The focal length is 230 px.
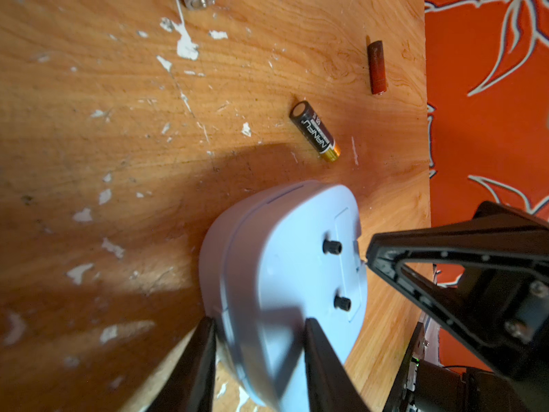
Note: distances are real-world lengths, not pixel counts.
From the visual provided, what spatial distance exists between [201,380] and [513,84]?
0.68 meters

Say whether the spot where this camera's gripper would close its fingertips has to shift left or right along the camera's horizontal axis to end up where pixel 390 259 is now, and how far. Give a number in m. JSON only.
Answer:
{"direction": "right", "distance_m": 0.070}

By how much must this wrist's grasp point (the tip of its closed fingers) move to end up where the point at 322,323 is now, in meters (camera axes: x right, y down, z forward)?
(0.025, 0.001, 0.009)

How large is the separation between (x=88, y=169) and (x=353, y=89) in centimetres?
22.4

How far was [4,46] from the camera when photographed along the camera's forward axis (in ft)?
0.19

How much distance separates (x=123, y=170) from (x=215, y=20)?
8.0cm

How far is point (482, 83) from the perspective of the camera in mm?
483

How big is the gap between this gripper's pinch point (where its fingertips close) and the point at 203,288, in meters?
0.03

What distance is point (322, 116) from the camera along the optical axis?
0.590 feet

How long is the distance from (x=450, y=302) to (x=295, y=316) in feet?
0.35

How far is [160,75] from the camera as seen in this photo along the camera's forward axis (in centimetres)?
8.8

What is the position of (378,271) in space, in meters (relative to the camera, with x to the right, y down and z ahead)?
(0.061, 0.036, 0.140)

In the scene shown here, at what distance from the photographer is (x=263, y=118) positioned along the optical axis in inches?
5.17

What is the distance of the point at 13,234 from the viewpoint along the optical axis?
6.0cm

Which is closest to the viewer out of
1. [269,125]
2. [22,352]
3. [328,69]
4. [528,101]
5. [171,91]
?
[22,352]

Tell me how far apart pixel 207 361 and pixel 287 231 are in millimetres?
50

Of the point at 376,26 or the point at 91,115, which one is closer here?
the point at 91,115

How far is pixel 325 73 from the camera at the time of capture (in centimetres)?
18.2

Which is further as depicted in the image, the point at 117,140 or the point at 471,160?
the point at 471,160

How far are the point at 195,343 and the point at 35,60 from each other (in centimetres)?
9.3

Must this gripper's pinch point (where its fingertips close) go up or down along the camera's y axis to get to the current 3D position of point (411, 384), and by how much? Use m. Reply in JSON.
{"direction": "down", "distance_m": 0.208}

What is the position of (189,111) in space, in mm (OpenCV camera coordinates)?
(-37, -38, 98)

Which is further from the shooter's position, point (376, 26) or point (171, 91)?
point (376, 26)

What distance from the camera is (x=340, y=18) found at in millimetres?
199

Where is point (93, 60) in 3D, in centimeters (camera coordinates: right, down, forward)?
(-5.9, -4.5, 7.2)

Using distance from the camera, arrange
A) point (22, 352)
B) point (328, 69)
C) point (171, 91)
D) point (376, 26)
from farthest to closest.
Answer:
point (376, 26)
point (328, 69)
point (171, 91)
point (22, 352)

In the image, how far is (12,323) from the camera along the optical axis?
0.06 meters
